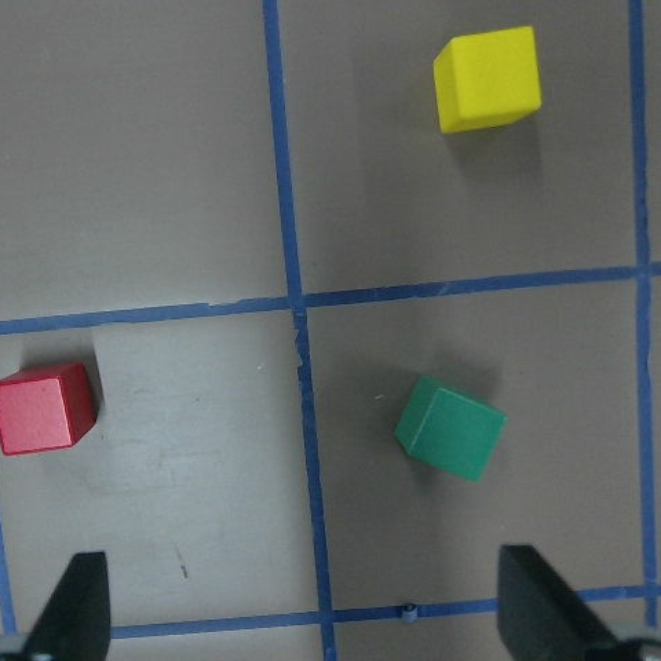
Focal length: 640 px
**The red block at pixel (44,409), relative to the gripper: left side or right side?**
left

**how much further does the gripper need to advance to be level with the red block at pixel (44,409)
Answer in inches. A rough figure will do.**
10

